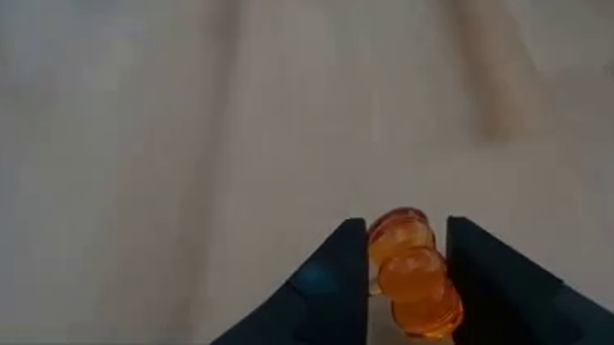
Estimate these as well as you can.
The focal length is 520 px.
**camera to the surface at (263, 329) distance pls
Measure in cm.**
6.4 cm

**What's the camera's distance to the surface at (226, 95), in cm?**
16.8 cm

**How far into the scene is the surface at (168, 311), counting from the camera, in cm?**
12.4 cm

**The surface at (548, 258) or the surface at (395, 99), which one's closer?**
the surface at (548, 258)

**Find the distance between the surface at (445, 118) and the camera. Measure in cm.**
14.3 cm

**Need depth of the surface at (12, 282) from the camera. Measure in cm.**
13.9 cm

